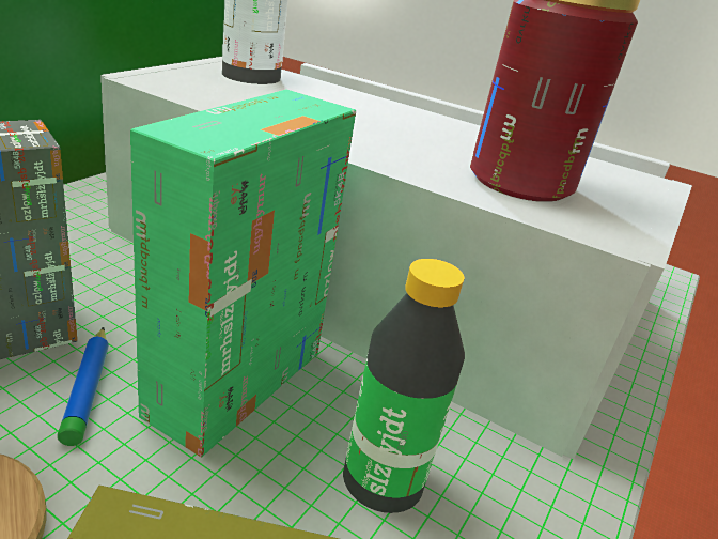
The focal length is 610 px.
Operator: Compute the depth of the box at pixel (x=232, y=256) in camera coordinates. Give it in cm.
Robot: 35.1 cm
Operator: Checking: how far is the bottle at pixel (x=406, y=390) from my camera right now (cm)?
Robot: 34.7 cm
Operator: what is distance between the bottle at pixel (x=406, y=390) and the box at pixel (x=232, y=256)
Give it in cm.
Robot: 12.6 cm
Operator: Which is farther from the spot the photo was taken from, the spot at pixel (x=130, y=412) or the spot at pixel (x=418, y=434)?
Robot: the spot at pixel (x=130, y=412)
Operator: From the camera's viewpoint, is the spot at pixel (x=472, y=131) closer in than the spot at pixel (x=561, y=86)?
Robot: no
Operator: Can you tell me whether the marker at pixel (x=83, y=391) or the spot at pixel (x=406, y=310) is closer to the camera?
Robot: the spot at pixel (x=406, y=310)
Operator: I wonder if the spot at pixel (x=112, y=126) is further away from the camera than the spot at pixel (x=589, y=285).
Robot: yes
